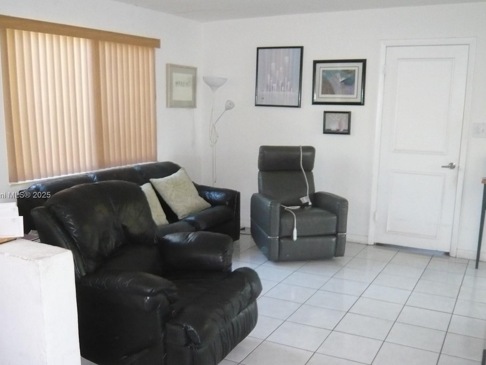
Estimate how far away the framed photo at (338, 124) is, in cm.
518.2
